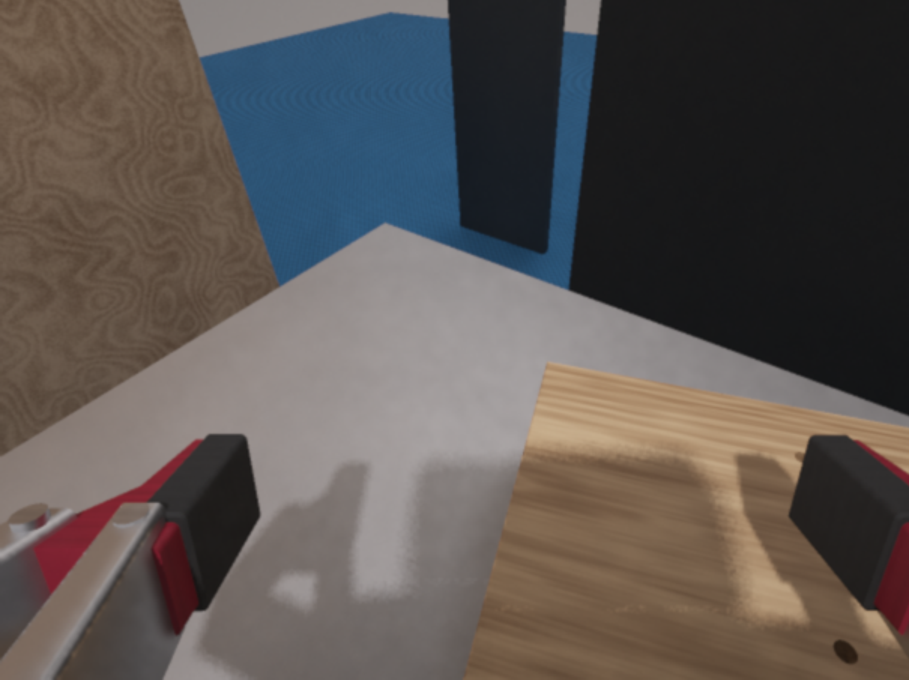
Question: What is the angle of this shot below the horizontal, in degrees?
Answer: about 42 deg

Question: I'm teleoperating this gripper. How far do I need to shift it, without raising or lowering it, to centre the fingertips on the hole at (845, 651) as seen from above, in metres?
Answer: about 0.07 m

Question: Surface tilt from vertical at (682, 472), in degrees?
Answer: about 90 deg

